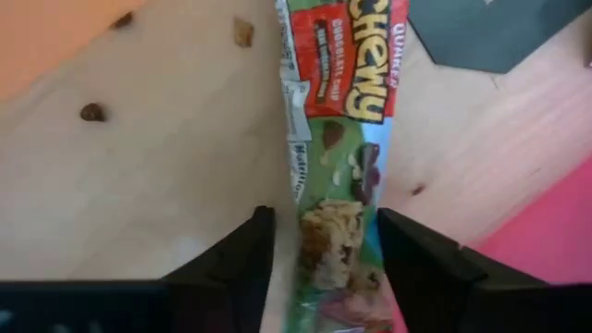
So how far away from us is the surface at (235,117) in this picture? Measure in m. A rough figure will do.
0.10
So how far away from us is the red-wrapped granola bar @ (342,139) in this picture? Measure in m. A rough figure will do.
0.08
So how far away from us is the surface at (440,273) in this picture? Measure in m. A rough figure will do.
0.07
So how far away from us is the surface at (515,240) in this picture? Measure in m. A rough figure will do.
0.13
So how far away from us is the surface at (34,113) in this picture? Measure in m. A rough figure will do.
0.09
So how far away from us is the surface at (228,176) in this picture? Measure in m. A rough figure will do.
0.10
